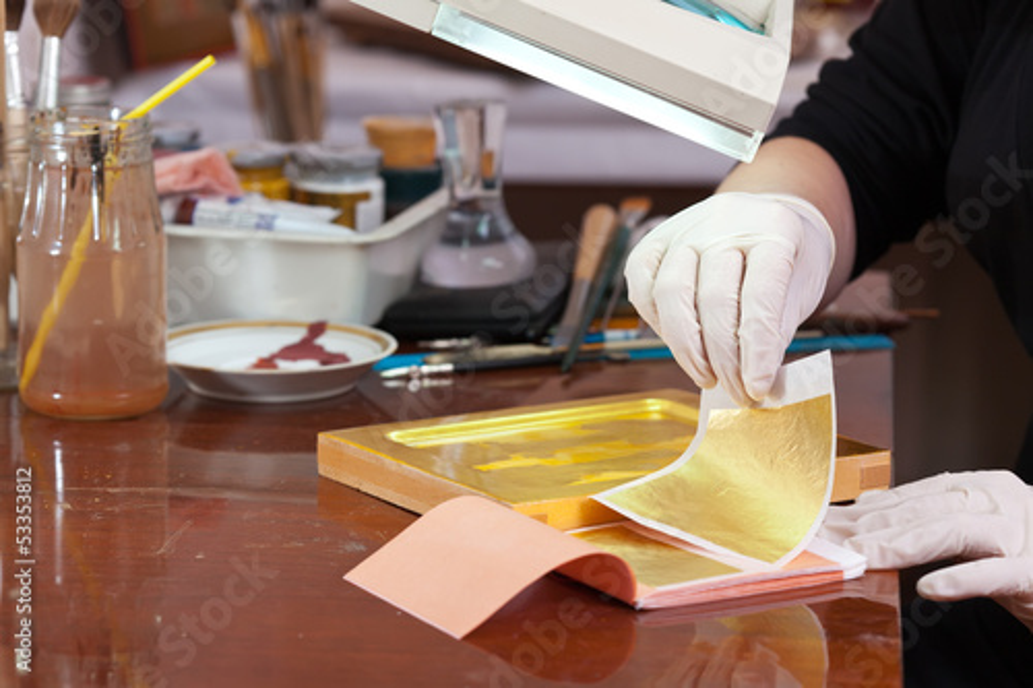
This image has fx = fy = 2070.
> In actual size, not how it looks in the picture, is the white ceramic plate or the yellow straw bigger? Return JSON.
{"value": "yellow straw"}
> i wonder if the glass bottle seen at (91, 269) is wider than 40 mm
Return JSON.
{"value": true}
> What does the glass bottle seen at (91, 269) measure lengthwise in mm? Return JSON.
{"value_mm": 161}
> whats closer to the camera the peach colored paper seen at (478, 563) or the yellow straw
Return JSON.
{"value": "peach colored paper"}
> Next: overall length of the wooden tray. Give it in mm. Return JSON.
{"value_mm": 277}
